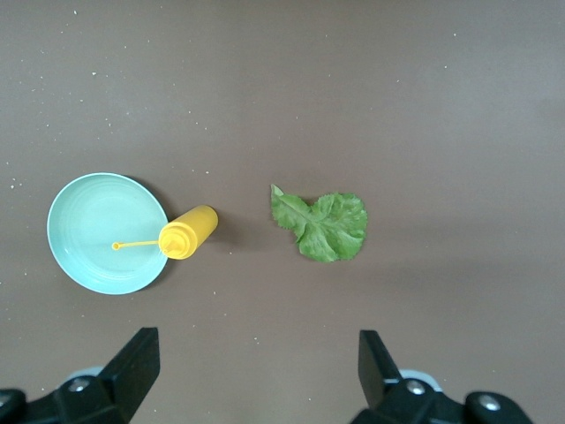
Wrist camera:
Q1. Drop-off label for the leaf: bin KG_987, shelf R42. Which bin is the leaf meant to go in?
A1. The leaf is meant to go in bin KG_987.

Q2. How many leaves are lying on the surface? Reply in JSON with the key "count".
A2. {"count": 1}

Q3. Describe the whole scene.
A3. A light turquoise plate, a yellow squeeze bottle and a green leaf lie on a plain grey-brown surface speckled with small white bits. The bottle's nozzle end rests over the plate, and the leaf lies to the right of them. Two black mechanical parts show at the bottom of the view.

Q4. What's the depth of the surface at (510, 409) in this frame? In centimeters, please. Round it. Number only.
A4. 9

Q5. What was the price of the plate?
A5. The photo doesn't show what the plate cost, so I can't tell.

